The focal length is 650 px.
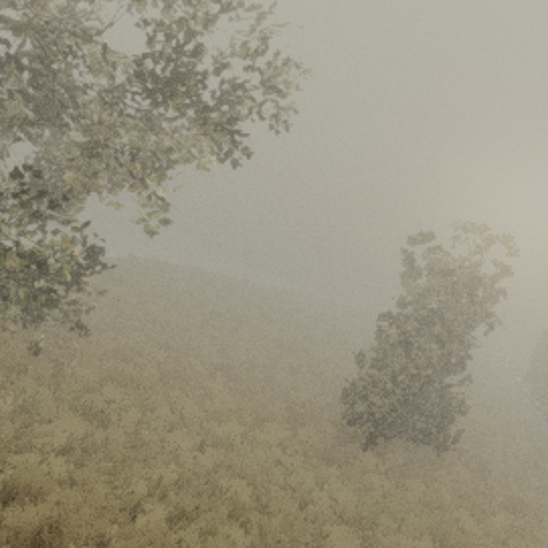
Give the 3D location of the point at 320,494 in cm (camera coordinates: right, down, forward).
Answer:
(107, 444, 1346)

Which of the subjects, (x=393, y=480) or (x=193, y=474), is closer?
(x=193, y=474)

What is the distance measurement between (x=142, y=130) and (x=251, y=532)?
22.9ft

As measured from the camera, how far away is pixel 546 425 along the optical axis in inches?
1278

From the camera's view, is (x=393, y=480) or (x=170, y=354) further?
(x=170, y=354)

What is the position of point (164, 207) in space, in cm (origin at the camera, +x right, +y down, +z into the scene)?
(-167, -113, 1129)

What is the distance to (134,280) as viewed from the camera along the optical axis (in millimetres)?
32972

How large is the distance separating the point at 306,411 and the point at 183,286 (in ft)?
59.8

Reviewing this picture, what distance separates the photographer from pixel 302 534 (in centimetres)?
1166

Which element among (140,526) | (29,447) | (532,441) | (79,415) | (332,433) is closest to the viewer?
(140,526)

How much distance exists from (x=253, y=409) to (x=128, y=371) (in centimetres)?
330

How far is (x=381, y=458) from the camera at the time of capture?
712 inches

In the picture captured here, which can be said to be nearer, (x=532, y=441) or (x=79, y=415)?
(x=79, y=415)

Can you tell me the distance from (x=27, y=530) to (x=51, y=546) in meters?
0.38

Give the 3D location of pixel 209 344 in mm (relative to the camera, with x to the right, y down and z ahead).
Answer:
(-2126, 2590, 25514)

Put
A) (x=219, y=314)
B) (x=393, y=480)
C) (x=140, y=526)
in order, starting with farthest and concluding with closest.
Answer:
(x=219, y=314), (x=393, y=480), (x=140, y=526)

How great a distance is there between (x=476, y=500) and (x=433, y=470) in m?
1.98

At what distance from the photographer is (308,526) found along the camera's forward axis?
11.8 m

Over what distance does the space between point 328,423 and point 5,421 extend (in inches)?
335

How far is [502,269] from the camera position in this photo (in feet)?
65.6
